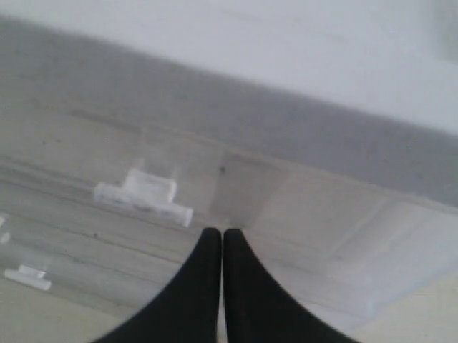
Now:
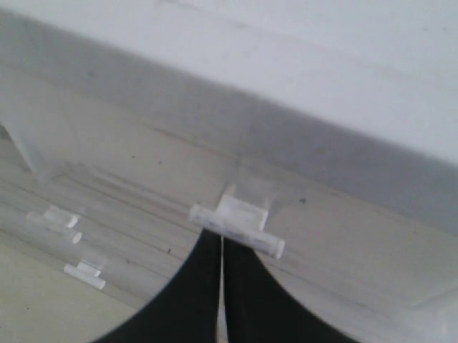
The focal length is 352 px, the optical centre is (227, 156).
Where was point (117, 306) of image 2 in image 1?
[69, 308]
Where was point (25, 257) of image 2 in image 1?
out of view
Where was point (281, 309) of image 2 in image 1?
on the gripper
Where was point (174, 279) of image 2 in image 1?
on the gripper
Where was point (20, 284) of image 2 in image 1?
out of view
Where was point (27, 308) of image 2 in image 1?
out of view
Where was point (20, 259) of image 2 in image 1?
out of view
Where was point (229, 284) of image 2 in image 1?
on the gripper
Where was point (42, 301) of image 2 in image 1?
out of view
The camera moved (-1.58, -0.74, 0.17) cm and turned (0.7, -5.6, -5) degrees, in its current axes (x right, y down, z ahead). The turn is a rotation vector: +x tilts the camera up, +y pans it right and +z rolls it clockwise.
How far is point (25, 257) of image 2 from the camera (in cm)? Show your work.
Same point in image 1: out of view, so can't triangulate
Depth ≈ 28.3 cm
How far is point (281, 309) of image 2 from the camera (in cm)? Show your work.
Same point in image 1: it moves with the camera, so can't triangulate
Depth ≈ 7.1 cm
